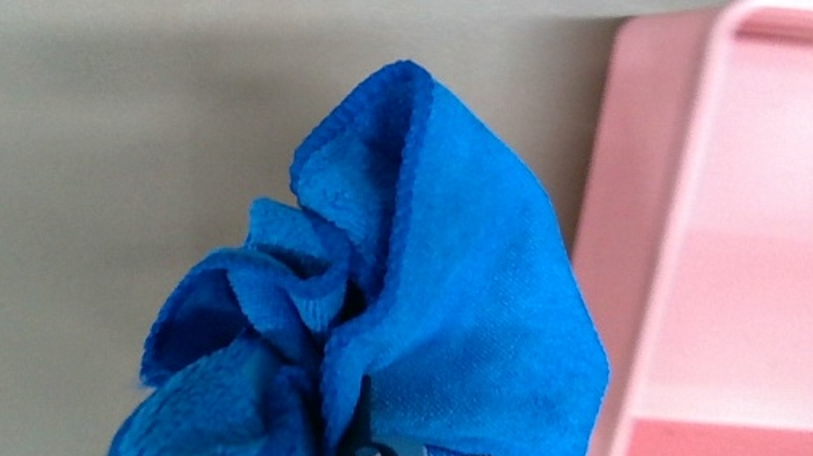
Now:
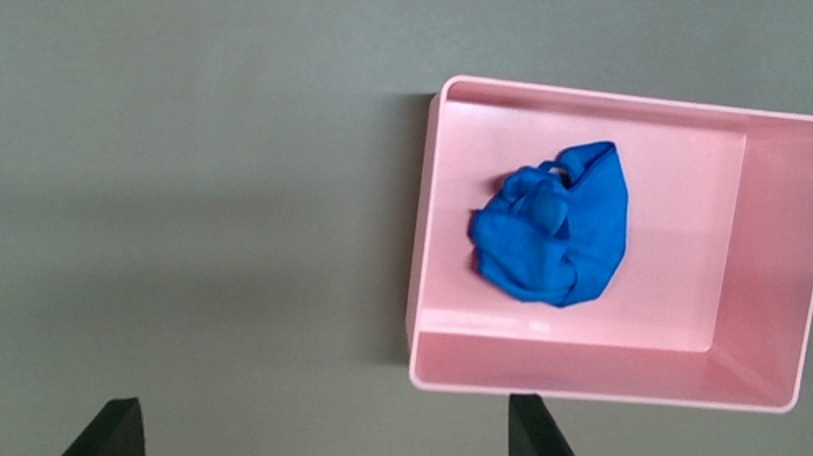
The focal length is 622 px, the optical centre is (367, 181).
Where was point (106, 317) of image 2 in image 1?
[57, 400]
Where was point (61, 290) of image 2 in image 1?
out of view
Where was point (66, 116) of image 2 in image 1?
out of view
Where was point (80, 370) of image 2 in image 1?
out of view
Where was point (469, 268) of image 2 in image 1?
hidden
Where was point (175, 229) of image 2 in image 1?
[154, 269]
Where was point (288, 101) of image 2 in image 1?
[346, 45]
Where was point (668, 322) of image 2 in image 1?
out of view
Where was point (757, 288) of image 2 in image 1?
out of view
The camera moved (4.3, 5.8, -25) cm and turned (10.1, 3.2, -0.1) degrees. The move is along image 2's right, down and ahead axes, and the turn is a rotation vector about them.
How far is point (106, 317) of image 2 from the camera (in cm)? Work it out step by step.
Same point in image 1: (57, 400)
Lens distortion: small
Without the rotation = (57, 400) rotated by (-10.1, -3.2, 0.1) degrees = (-17, 542)
Parallax in y = 542 − 317 = 225 px
Pixels from centre = 542 − 181 = 361 px
Depth = (focal length × move down − pixels from centre × move ahead) ÷ parallax = (622 × 5.8 − 361 × (-25)) ÷ 225 = (3607.6 − (-9025)) ÷ 225 = 12632.6 ÷ 225 = 56.1 cm
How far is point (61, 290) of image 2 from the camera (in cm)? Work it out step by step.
Same point in image 1: out of view, so can't triangulate
Depth by eye ≈ 55.5 cm
